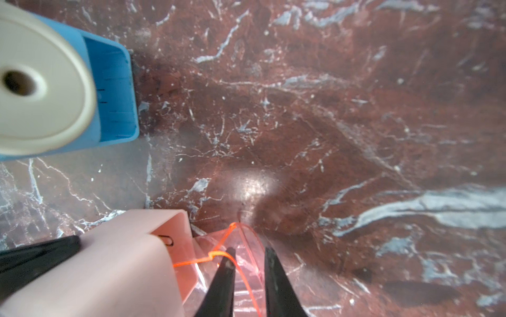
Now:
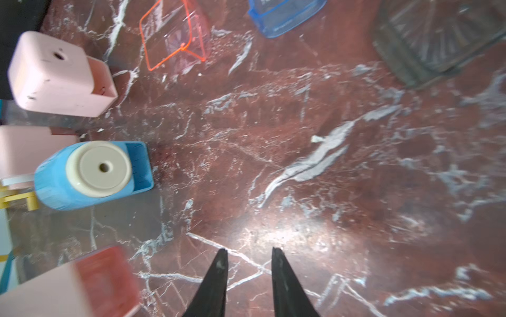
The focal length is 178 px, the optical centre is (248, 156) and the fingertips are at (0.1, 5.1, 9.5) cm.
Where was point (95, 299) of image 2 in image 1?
out of view
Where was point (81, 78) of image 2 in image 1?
out of view
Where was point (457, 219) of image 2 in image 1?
out of view
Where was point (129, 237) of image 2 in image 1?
[91, 195]
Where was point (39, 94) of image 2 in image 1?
out of view
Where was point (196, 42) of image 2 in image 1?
out of view
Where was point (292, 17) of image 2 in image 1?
out of view
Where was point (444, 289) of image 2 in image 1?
out of view
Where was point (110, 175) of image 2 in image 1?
[39, 104]
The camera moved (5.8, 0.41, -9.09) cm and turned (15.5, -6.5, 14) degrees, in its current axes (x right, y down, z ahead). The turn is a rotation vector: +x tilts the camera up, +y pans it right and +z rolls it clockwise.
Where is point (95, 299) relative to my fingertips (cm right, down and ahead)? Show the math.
Same point in image 1: out of view, so can't triangulate
Estimated depth ≈ 12.5 cm
Right of the camera ≈ -10.8 cm
Down from the camera ≈ 9.4 cm
From the fingertips = (right, down, depth) - fingertips = (-10.8, 9.4, 12.5) - (0.1, 5.1, 9.5) = (-10.9, 4.3, 3.0) cm
Would the fingertips close on that exact spot? no
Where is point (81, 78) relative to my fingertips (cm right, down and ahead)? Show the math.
Same point in image 1: out of view, so can't triangulate
Estimated depth ≈ 19.7 cm
Right of the camera ≈ -18.6 cm
Down from the camera ≈ -8.0 cm
From the fingertips = (right, down, depth) - fingertips = (-18.6, -8.0, 19.7) - (0.1, 5.1, 9.5) = (-18.7, -13.1, 10.2) cm
Would the fingertips close on that exact spot? no
